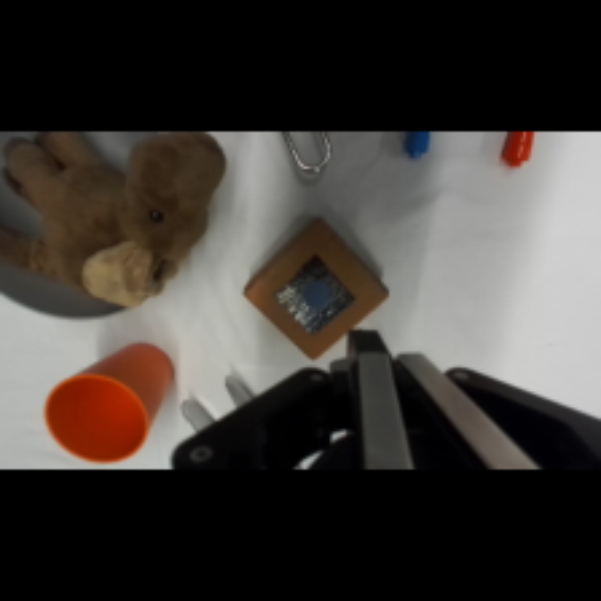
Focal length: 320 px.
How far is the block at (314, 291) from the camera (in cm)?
26.8
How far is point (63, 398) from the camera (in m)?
0.265
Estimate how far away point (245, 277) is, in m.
0.303
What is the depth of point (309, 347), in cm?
28.4
